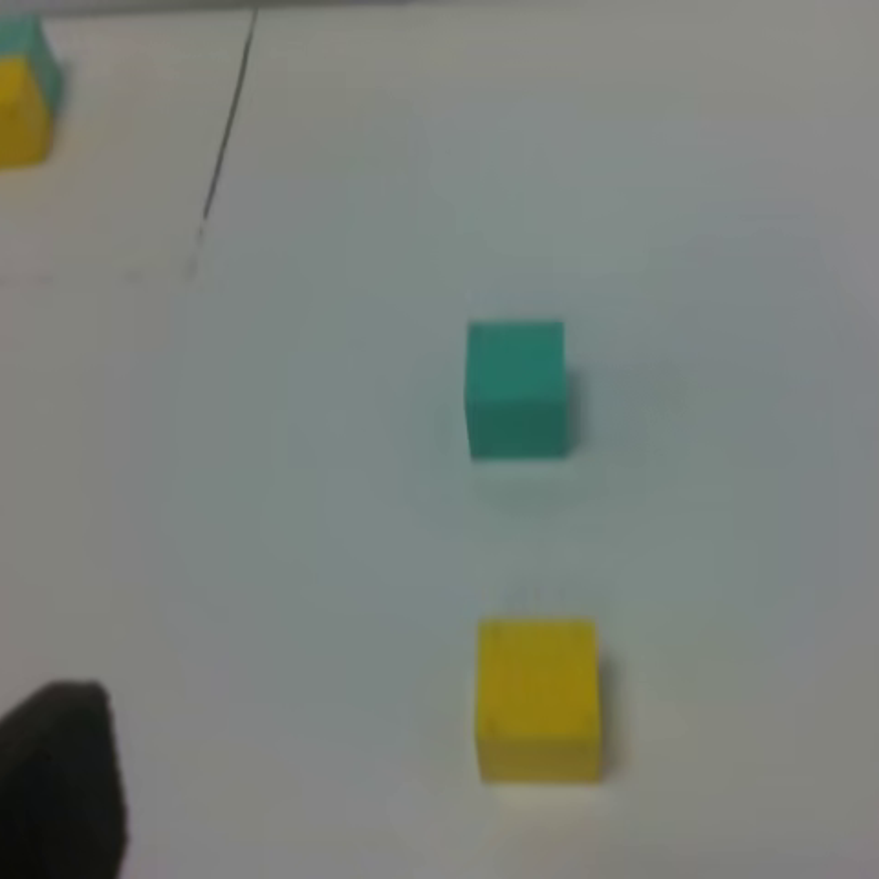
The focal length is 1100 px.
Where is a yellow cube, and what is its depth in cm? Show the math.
Pixel: (539, 709)
Edge pixels: (538, 619), (538, 781)
Size in pixels = 781 - 619 = 162 px
Real size ≈ 5.2 cm
Distance = focal length × real size / size in pixels = 1100 × 5.2 / 162 = 35.3 cm
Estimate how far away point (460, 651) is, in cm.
39.9
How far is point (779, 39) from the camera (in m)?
0.606
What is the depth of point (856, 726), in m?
0.370
